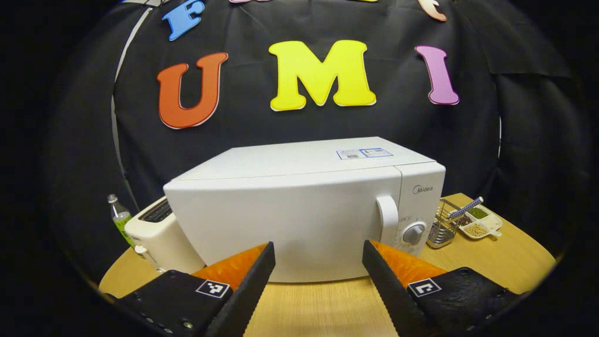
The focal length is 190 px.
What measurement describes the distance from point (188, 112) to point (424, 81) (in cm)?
84.0

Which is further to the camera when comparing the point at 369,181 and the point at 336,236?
the point at 336,236

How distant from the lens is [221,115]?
54.1 centimetres

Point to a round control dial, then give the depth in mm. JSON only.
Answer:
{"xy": [413, 233], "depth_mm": 213}

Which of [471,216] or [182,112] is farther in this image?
[182,112]

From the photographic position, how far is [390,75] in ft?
1.693

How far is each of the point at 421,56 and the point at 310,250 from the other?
2.618 ft

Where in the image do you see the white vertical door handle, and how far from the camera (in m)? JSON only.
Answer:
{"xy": [387, 220], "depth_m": 0.182}

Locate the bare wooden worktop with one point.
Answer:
(312, 318)

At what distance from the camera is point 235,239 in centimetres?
22.9

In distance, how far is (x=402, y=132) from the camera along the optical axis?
1.820ft

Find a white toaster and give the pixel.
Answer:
(157, 233)

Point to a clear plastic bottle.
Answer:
(120, 219)

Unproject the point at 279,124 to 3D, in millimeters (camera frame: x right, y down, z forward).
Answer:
(-63, -153, 562)

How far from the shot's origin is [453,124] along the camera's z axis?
53.0 centimetres

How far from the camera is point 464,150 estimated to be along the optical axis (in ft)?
1.831

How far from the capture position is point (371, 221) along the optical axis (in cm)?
21.0

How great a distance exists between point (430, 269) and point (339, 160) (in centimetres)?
19.6

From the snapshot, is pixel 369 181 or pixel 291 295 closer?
pixel 369 181

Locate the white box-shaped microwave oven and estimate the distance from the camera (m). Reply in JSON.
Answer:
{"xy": [300, 207], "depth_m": 0.205}

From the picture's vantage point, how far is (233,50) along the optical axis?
488 millimetres

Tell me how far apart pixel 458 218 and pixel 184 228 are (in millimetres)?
499

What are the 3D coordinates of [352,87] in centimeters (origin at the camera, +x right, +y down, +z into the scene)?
(16.5, -29.6, 53.3)
